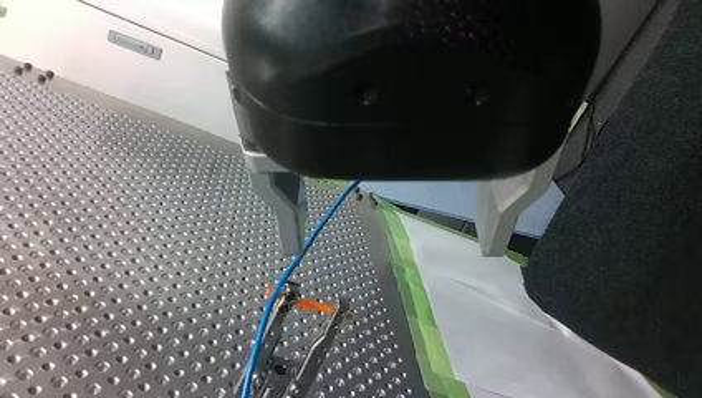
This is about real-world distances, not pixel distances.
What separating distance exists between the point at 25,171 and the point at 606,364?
785 millimetres

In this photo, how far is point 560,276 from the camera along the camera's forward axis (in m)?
0.85

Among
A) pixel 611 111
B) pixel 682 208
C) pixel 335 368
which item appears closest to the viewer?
pixel 335 368

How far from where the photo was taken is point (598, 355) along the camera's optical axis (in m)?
0.76

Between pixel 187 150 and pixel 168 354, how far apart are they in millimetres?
411

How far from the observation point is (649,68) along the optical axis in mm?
772

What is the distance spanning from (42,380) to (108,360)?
4.3 centimetres

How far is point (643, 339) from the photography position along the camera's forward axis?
2.478ft

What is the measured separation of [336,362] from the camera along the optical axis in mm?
453

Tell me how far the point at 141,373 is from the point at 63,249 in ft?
0.49

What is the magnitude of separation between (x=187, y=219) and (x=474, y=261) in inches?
19.34

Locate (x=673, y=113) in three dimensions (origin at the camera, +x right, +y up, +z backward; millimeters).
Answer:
(464, 148, -740)

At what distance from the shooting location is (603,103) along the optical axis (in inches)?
48.59

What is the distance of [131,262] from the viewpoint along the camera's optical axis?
0.45m

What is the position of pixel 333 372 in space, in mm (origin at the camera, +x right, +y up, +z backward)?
(-20, -137, -438)

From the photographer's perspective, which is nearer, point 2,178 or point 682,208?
point 2,178

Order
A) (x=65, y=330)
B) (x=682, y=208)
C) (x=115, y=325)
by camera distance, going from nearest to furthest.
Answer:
(x=65, y=330) < (x=115, y=325) < (x=682, y=208)

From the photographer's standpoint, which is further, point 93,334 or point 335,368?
point 335,368

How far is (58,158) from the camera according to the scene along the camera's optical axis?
55.2cm

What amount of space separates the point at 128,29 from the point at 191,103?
20.5cm

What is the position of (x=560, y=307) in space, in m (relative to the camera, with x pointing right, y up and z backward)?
(0.339, -0.154, -0.841)

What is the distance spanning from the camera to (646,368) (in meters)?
0.75

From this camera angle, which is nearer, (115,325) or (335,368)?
(115,325)
